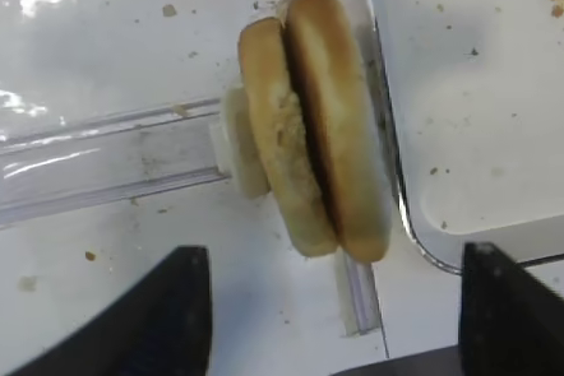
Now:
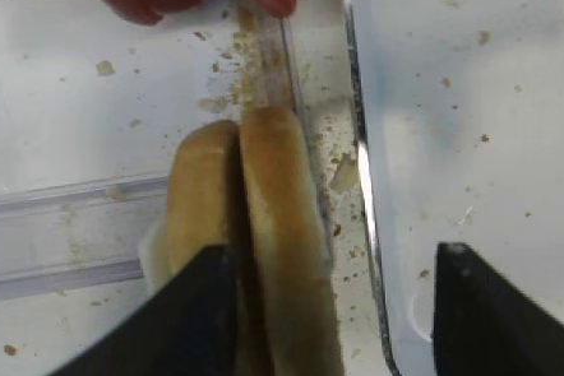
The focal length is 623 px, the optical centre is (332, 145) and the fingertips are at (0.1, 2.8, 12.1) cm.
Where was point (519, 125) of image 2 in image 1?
[502, 40]
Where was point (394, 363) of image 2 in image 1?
[415, 233]
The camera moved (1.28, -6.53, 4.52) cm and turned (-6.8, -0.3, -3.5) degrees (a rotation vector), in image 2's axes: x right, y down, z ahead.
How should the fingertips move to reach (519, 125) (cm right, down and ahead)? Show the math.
In image 1: (502, 40)
Lens distortion: small
Without the rotation = (502, 40) rotated by (6.8, 0.3, 3.5) degrees = (519, -27)
Disparity in y = -27 − 125 = -152 px
Pixels from centre = -27 − 145 = -172 px
Depth = (focal length × move down − pixels from centre × move ahead) ÷ disparity = (623 × (-6.53) − (-172) × 4.52) ÷ (-152) = (-4068.19 − (-777.44)) ÷ (-152) = -3290.75 ÷ (-152) = 21.6 cm
Right of the camera = (x − centre x) × depth ÷ focal length = (519 − 332) × 21.6 ÷ 623 = 6.5 cm
Down from the camera = (y − centre y) × depth ÷ focal length = (125 − 145) × 21.6 ÷ 623 = -0.7 cm
Offset = (right, down, depth) − fingertips = (6.5, -0.7, 21.6) − (0.1, 2.8, 12.1) = (6.4, -3.5, 9.5) cm
Would the fingertips close on that exact spot? no
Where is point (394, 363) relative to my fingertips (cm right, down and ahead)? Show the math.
In image 1: (415, 233)
Lens distortion: small
Without the rotation = (415, 233) rotated by (6.8, 0.3, 3.5) degrees = (414, 164)
Disparity in y = 164 − 363 = -199 px
Pixels from centre = 164 − 145 = 19 px
Depth = (focal length × move down − pixels from centre × move ahead) ÷ disparity = (623 × (-6.53) − 19 × 4.52) ÷ (-199) = (-4068.19 − 85.88) ÷ (-199) = -4154.07 ÷ (-199) = 20.9 cm
Right of the camera = (x − centre x) × depth ÷ focal length = (394 − 332) × 20.9 ÷ 623 = 2.1 cm
Down from the camera = (y − centre y) × depth ÷ focal length = (363 − 145) × 20.9 ÷ 623 = 7.3 cm
Offset = (right, down, depth) − fingertips = (2.1, 7.3, 20.9) − (0.1, 2.8, 12.1) = (2.0, 4.5, 8.8) cm
Would the fingertips close on that exact spot? no
